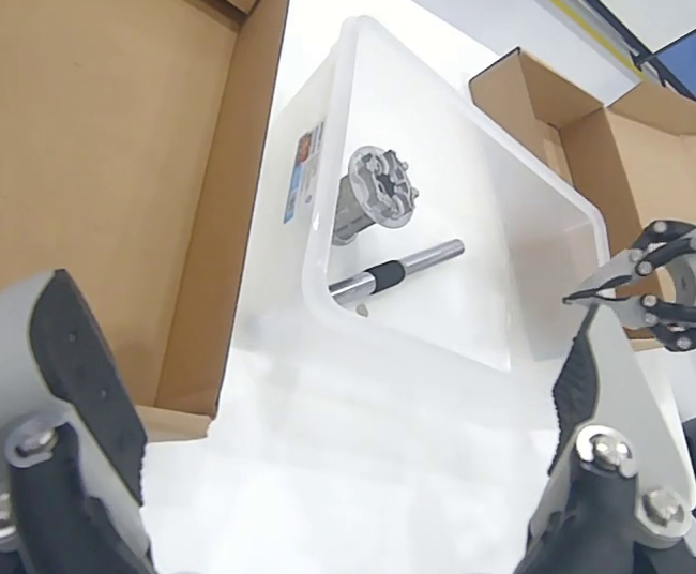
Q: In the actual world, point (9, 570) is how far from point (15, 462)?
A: approx. 1.7 cm
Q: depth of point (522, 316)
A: approx. 50.6 cm
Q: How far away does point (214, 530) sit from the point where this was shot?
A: approx. 26.4 cm
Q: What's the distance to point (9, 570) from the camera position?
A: approx. 7.4 cm
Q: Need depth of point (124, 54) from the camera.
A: approx. 31.1 cm
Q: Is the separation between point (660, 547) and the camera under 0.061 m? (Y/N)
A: N
